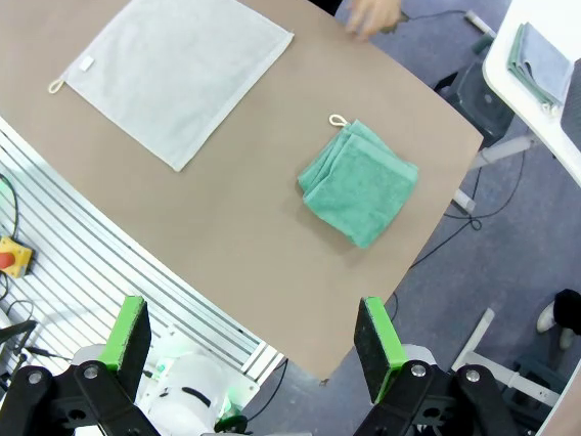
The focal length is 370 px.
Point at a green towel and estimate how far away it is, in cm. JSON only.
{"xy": [357, 185], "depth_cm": 64.0}
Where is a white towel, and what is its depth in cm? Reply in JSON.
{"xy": [179, 56], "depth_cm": 68.6}
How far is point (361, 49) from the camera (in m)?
0.70
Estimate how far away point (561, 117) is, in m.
0.70
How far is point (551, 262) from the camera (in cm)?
154.8
